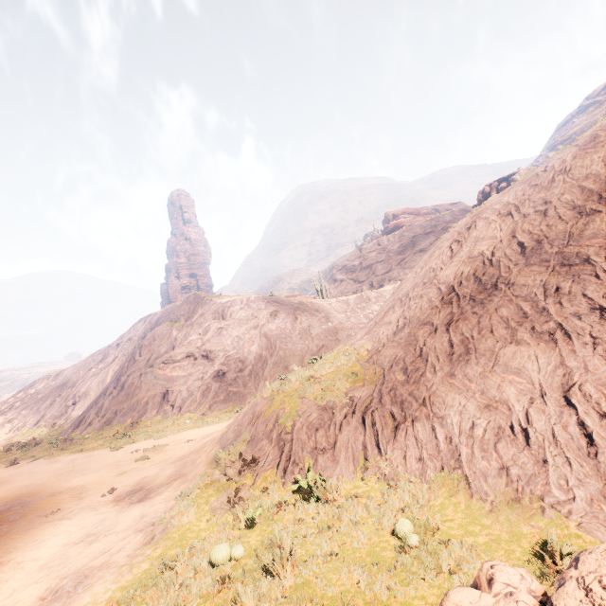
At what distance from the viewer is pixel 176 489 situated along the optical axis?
916cm

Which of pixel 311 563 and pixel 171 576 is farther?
pixel 171 576

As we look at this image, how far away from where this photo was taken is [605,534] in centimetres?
408

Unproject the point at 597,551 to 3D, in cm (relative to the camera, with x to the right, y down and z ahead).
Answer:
(150, 126, 154)

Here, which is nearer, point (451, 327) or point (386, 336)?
point (451, 327)

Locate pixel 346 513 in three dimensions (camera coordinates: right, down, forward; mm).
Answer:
(853, 4172, 6000)

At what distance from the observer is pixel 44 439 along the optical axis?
26344 mm

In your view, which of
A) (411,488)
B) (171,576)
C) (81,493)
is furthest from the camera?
(81,493)

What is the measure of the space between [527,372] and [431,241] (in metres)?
45.1

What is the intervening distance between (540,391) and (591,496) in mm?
1869

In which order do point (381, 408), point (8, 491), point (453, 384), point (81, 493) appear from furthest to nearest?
point (8, 491) > point (81, 493) > point (381, 408) > point (453, 384)

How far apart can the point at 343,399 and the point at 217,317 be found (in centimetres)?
2193

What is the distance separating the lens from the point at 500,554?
4203 mm

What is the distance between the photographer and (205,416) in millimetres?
20656

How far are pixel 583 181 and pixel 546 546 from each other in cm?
909

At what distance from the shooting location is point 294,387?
1122cm

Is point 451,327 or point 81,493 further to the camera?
point 81,493

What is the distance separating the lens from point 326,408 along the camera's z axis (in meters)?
8.81

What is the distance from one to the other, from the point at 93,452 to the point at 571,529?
71.1 ft

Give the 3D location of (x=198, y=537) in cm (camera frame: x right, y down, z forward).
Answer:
(-216, 485, 627)

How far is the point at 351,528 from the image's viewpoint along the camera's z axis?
5.44 metres

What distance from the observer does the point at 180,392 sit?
2412cm

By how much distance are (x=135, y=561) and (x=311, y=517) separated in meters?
3.54
